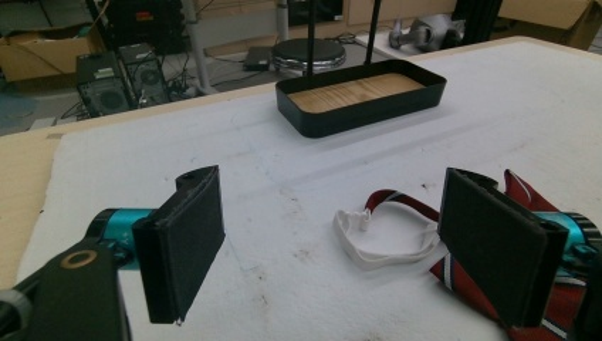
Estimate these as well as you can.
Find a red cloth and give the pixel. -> x=562, y=303
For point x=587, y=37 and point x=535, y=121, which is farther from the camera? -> The farther one is point x=587, y=37.
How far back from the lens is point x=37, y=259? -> It's about 21.5 centimeters away.
